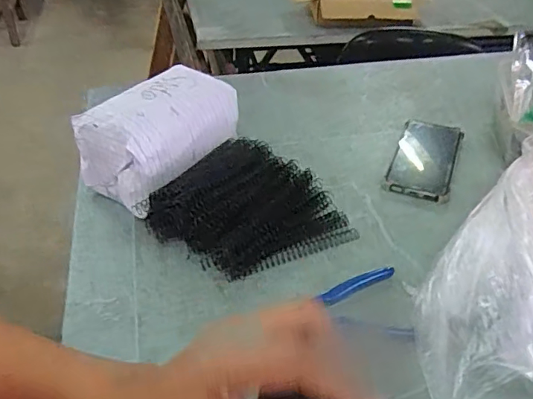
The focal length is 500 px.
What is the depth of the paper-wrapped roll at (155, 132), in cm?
59.4
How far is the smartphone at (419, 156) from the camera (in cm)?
65.9
